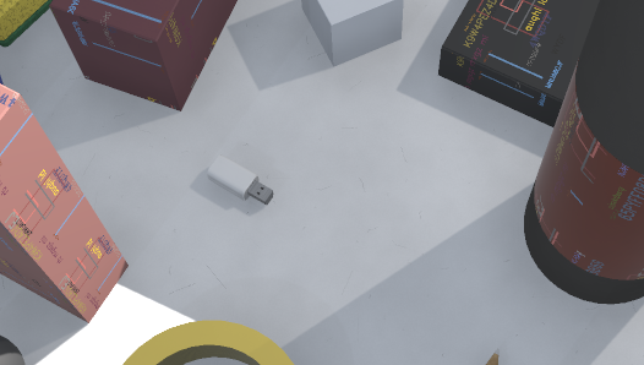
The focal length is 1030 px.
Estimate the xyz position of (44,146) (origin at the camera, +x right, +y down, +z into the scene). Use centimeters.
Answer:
(-11.2, -1.4, 42.5)

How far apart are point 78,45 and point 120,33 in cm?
4.4

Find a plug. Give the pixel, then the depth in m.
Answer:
(238,180), 0.569 m

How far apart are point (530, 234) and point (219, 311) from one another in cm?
17.1

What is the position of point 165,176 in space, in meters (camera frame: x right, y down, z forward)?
(-0.087, -0.003, 0.584)

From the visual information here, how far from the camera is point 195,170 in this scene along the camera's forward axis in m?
0.585

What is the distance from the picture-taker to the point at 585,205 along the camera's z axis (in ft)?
1.495

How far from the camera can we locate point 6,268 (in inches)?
21.00

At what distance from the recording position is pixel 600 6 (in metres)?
0.379

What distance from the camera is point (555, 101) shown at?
56.3cm

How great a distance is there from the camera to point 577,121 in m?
0.425

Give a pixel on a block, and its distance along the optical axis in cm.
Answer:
(351, 1), 57.5 cm

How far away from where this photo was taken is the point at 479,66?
1.882 ft

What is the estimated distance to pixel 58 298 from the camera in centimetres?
52.8
